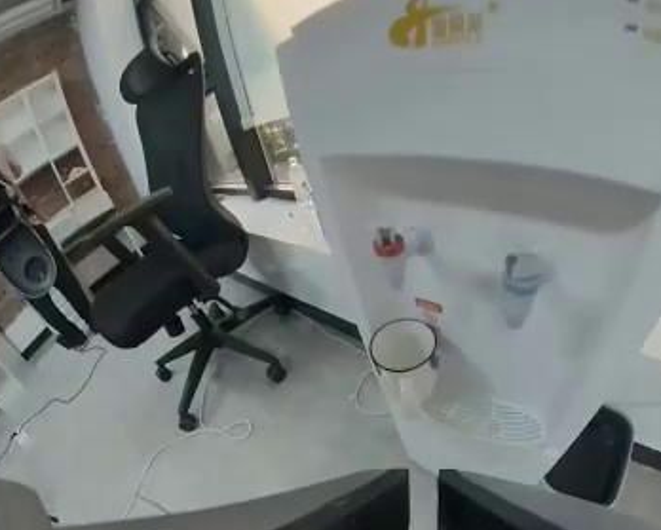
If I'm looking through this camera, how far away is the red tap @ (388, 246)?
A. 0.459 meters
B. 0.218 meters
B

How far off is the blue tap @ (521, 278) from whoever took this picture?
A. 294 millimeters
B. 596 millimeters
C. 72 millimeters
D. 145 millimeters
D

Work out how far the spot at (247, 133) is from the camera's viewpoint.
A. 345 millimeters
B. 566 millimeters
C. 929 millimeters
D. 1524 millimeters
D

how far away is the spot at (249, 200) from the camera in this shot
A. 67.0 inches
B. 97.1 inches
A

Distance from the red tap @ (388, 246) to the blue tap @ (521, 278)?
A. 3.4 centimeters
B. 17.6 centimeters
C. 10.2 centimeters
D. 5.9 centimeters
C

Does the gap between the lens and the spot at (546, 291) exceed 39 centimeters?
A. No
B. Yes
A

